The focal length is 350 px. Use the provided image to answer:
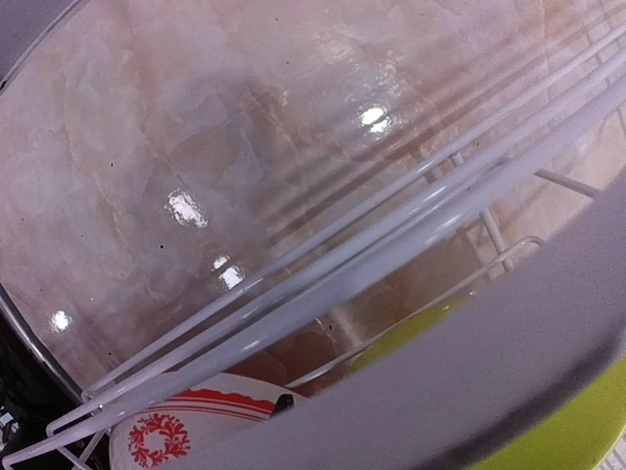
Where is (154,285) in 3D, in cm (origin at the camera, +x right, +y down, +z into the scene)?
(-6.8, 2.1, 13.6)

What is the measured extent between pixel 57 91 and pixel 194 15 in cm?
6.7

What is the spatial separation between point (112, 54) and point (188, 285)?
100mm

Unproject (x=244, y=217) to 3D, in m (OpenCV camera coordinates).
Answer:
(-0.026, -0.007, 0.129)

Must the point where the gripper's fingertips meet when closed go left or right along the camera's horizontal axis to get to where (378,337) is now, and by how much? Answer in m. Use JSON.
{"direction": "right", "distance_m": 0.027}

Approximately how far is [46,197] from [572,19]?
253mm

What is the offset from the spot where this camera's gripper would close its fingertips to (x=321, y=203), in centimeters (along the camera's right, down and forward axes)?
(0.1, -6.3, 3.4)

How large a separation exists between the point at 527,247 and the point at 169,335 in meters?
0.168

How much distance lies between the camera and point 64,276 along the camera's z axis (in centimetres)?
13.4

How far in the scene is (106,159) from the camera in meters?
0.119

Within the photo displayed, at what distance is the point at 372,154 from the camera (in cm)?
12.3

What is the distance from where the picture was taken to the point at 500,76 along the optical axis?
0.375ft

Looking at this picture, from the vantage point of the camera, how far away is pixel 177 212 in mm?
127

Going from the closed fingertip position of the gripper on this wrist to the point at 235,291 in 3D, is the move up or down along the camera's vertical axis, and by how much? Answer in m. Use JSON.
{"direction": "up", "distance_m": 0.028}

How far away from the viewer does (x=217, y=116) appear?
11.7 centimetres

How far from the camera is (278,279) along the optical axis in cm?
13.7

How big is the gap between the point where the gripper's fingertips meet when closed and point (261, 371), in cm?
6.3

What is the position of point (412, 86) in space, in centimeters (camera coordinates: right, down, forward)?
(3.6, -5.5, 11.6)

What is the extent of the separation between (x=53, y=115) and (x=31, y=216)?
1.94 inches

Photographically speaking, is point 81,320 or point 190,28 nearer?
point 190,28

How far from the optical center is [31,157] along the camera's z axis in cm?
11.6

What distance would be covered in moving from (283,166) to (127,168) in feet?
0.204

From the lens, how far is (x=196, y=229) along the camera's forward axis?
0.424 feet

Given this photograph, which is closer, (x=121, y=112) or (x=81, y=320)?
(x=121, y=112)
